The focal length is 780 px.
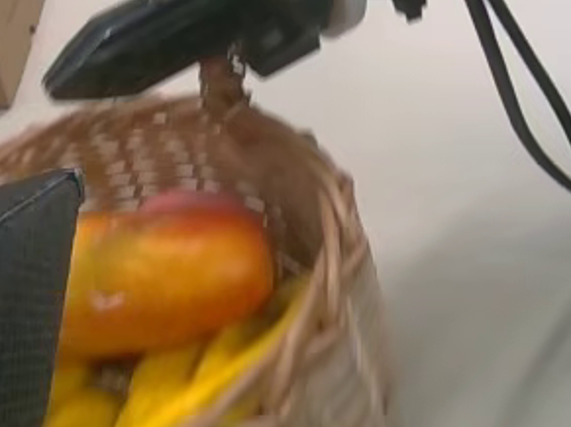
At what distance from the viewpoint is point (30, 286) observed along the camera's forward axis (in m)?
0.08

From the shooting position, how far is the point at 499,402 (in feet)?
1.14

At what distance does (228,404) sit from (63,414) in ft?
0.38

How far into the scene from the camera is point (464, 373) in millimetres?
359

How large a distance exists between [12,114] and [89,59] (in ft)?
1.07

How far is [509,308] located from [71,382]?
20.7 cm

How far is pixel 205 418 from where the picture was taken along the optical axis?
0.20 m

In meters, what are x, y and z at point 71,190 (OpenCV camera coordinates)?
(-0.026, -0.003, 0.095)

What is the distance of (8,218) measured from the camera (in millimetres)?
78

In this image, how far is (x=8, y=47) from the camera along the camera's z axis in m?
0.56

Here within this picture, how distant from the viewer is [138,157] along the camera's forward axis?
35.6cm

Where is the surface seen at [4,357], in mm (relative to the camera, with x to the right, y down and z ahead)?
(-27, 14, 75)

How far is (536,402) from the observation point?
0.35 meters

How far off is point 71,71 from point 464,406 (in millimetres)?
218

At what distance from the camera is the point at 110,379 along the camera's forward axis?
0.999 ft

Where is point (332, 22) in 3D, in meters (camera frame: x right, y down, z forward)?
(0.017, -0.069, 0.276)

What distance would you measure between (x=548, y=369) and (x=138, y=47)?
0.23 metres
